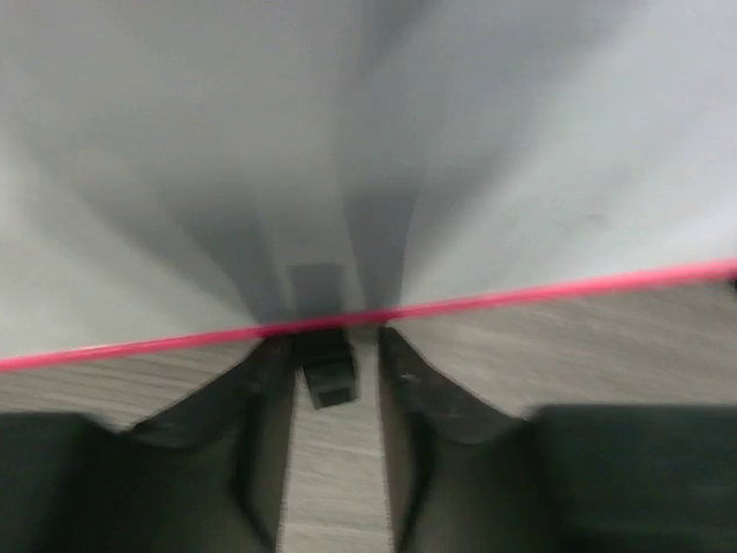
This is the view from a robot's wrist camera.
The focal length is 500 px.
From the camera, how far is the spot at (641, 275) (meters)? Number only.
0.159

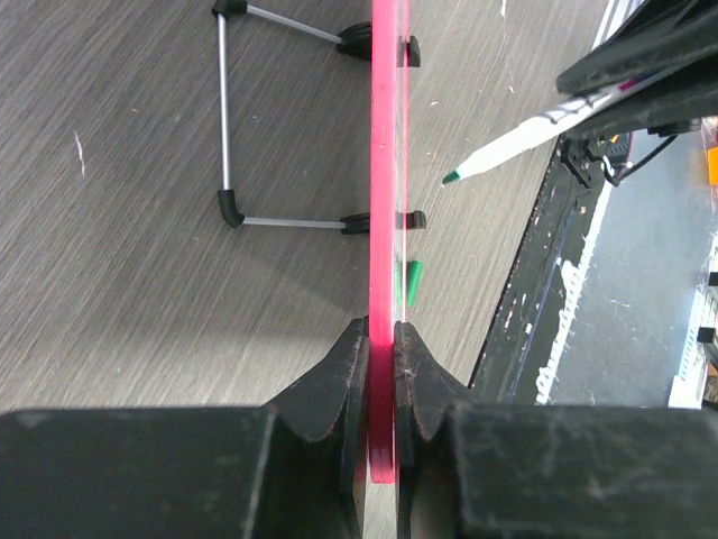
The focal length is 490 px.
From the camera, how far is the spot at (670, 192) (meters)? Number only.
0.754

